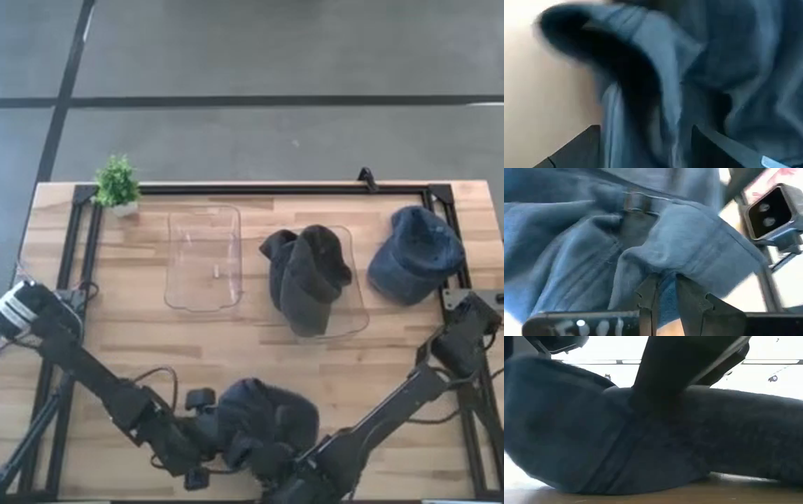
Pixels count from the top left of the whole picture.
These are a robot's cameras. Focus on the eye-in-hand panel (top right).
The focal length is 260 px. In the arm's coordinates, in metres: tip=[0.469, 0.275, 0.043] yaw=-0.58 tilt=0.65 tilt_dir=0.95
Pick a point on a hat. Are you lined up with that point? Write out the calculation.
Hat: pixel (641, 135)
Going straight down, the gripper lands at: (647, 144)
Offset right in the image ≈ -0.003 m
Offset up in the image ≈ 0.005 m
Image right, in the arm's axes = (cos(yaw), sin(yaw)) = (cos(-0.58), sin(-0.58)) = (0.836, -0.548)
Image up, in the arm's axes = (-sin(yaw), cos(yaw)) = (0.548, 0.836)
Move = offset right × image right + offset up × image up = -0.003 × (0.836, -0.548) + 0.005 × (0.548, 0.836) = (0.000, 0.006) m
New position = tip + move = (0.469, 0.275) + (0.000, 0.006) = (0.469, 0.281) m
Length of the move = √(0.000² + 0.006²) = 0.006 m
Lined up (within 0.02 m)? 0.006 < 0.02, so yes
